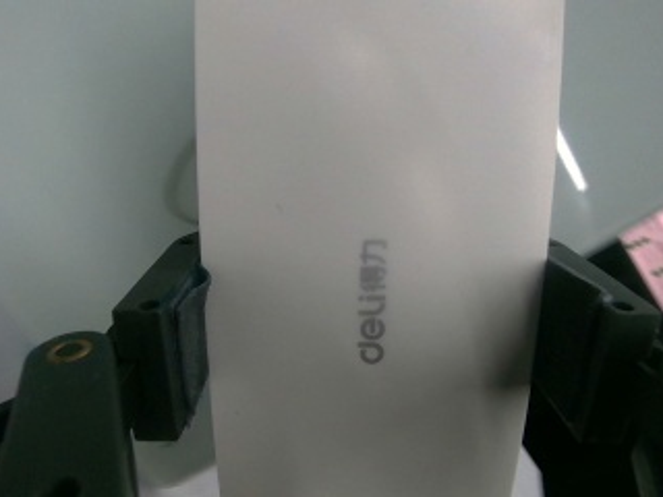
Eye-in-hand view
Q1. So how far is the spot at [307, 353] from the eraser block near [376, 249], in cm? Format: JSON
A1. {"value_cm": 2.4}

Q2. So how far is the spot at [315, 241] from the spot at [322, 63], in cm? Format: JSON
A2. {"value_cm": 3.1}

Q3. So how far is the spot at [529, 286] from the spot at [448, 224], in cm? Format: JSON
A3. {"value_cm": 2.0}

